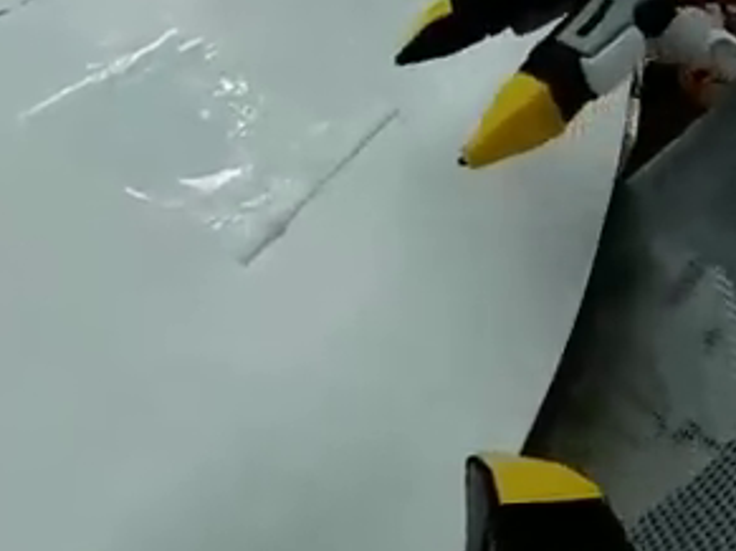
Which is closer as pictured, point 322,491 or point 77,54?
point 322,491

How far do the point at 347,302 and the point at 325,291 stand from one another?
0.012 meters

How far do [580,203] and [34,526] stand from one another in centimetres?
33.1

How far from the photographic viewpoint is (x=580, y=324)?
0.977 feet

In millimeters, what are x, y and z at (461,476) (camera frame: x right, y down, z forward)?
(40, 77, 198)

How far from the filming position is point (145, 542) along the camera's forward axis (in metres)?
0.159

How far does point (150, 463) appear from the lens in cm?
17.8

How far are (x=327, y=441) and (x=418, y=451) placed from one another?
36 mm

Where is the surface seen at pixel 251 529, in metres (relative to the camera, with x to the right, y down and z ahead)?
(-0.035, 0.090, 0.171)

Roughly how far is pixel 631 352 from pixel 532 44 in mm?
336

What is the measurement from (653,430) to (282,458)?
0.544 feet

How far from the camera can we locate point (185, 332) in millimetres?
218

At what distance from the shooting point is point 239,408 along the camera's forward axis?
0.658 feet

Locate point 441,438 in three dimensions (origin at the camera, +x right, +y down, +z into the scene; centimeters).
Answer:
(3.2, 6.4, 20.7)

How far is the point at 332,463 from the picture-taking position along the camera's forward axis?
193 millimetres

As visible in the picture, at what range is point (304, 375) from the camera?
0.215 meters

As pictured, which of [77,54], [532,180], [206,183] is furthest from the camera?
[77,54]

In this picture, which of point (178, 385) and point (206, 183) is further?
point (206, 183)

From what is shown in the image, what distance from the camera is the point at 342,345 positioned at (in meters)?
0.228

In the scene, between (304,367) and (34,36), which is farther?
(34,36)

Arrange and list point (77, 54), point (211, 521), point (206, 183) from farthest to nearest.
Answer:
point (77, 54), point (206, 183), point (211, 521)

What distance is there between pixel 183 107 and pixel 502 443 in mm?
276

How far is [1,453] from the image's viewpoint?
0.535ft
